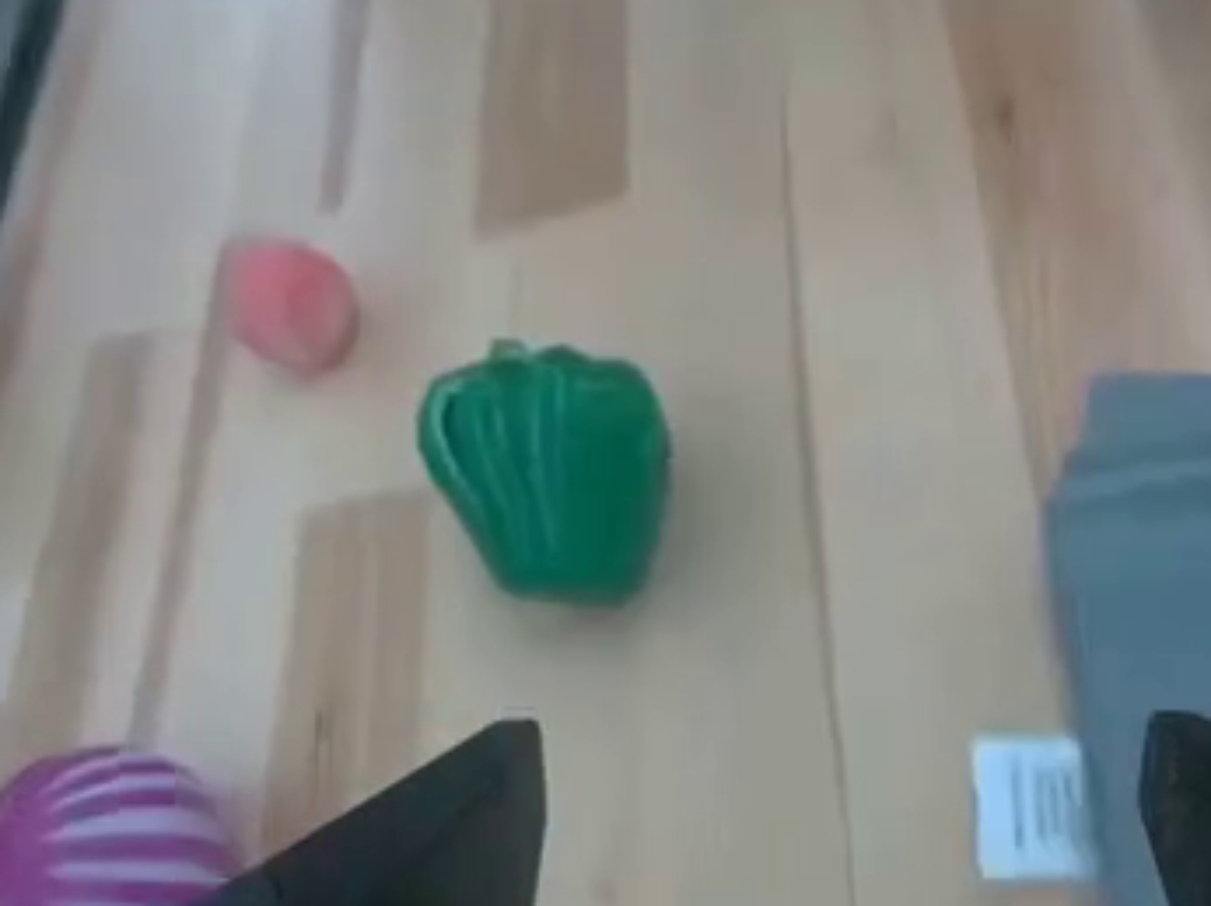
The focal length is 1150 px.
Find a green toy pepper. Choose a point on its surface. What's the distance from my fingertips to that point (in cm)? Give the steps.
Where the fingertips would meet: at (848, 756), depth ~ 10.9 cm
Green toy pepper: at (544, 439), depth ~ 22.5 cm
Forward = object depth - fingertip depth = 22.5 - 10.9 = 11.6 cm
Right of the fingertips ~ -4.8 cm
Down from the fingertips ~ -4.3 cm
Total distance = sqrt(forward**2 + right**2 + down**2) = sqrt(11.6**2 + (-4.8)**2 + (-4.3)**2) = 13.3 cm
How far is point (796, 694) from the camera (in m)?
0.226
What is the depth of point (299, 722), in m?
0.261
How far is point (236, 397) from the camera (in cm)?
31.2
